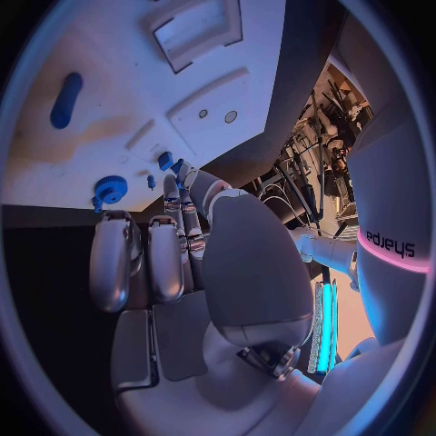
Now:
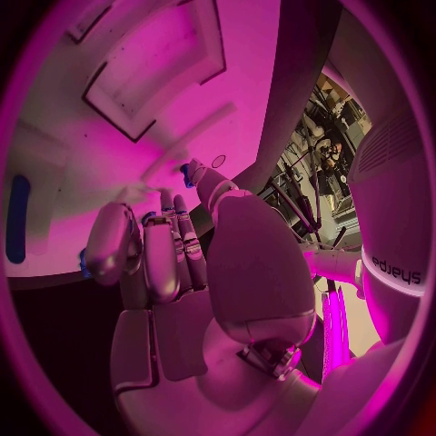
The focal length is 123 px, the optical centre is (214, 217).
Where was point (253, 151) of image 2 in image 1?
[262, 120]
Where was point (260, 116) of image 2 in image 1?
[269, 86]
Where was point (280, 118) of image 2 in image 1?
[287, 94]
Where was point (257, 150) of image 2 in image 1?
[266, 119]
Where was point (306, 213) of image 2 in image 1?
[309, 201]
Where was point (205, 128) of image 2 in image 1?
[223, 83]
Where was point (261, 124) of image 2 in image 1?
[269, 94]
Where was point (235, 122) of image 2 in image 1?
[247, 84]
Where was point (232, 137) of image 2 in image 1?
[244, 97]
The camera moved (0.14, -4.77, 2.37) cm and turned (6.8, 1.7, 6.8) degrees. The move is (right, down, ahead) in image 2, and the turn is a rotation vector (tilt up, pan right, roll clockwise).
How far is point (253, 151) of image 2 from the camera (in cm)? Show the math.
In image 1: (262, 120)
Lens distortion: too large to triangulate
Estimated depth: about 20.9 cm
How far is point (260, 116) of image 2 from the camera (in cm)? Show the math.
In image 1: (269, 86)
Lens distortion: too large to triangulate
Estimated depth: about 13.4 cm
